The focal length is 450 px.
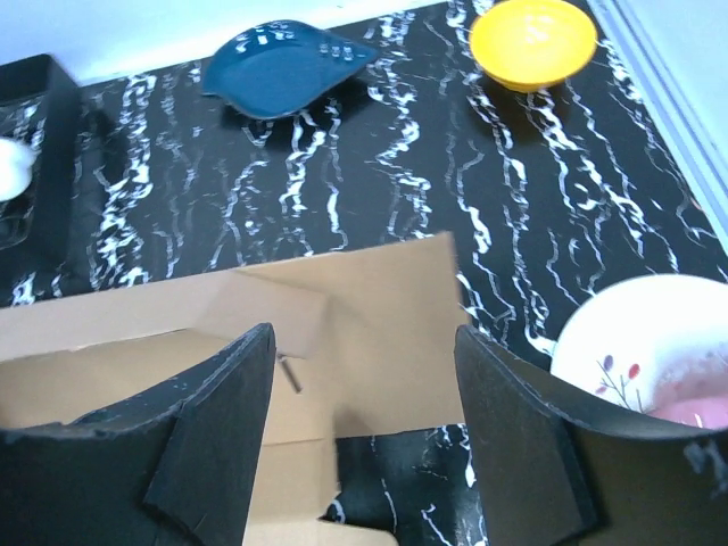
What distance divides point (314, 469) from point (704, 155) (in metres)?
0.474

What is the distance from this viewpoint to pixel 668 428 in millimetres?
65

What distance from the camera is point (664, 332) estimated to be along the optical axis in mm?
367

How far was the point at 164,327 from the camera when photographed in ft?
0.716

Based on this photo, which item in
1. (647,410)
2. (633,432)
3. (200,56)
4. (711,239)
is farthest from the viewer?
(200,56)

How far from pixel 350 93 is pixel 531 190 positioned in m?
0.246

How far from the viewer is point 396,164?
0.487 metres

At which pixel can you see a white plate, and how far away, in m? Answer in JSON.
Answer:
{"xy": [637, 341], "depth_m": 0.368}

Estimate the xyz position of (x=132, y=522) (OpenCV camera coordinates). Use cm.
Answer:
(-3.4, 3.6, 6.4)

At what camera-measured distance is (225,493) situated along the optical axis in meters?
0.099

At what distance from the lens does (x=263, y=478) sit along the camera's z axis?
35.3 centimetres

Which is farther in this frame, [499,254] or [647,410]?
[499,254]

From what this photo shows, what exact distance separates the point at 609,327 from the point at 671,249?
105 mm

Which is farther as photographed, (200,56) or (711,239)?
(200,56)

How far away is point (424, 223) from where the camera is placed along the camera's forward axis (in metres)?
0.452

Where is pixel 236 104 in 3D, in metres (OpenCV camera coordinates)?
(-0.155, -0.203, 0.519)

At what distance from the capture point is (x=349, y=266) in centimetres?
24.0

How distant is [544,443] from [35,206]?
524mm
